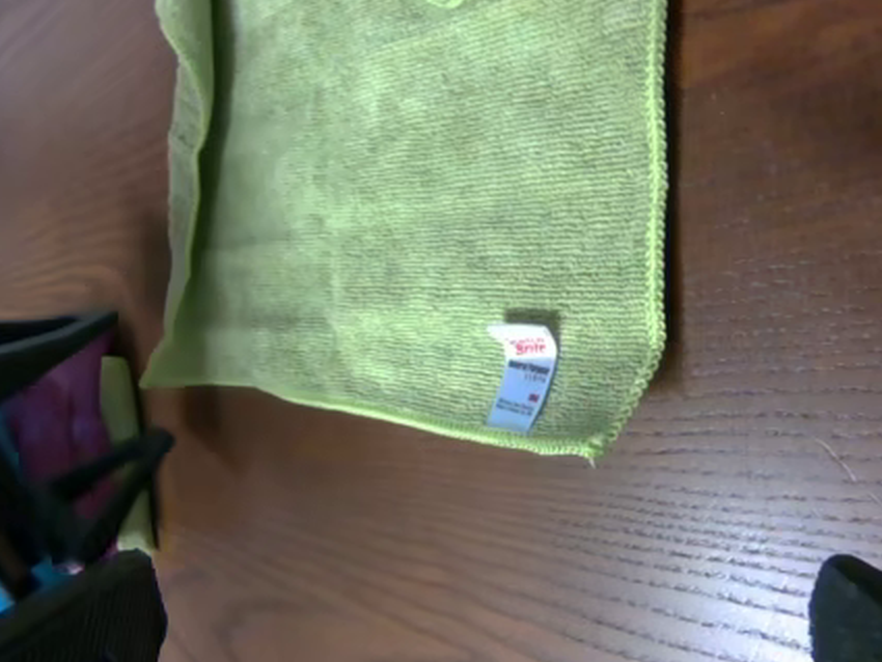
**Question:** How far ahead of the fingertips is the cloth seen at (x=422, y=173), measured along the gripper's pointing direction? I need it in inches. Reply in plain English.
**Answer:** Projected onto the approach axis, the distance from the fingertips to the cloth seen at (x=422, y=173) comes to 7.0 inches.

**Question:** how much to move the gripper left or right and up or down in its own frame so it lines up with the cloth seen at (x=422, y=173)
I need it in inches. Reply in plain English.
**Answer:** To center the cloth seen at (x=422, y=173) on the tool axis, the gripper moves 0.8 inches to the left and 1.2 inches up.

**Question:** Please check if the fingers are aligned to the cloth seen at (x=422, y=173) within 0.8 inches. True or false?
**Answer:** false

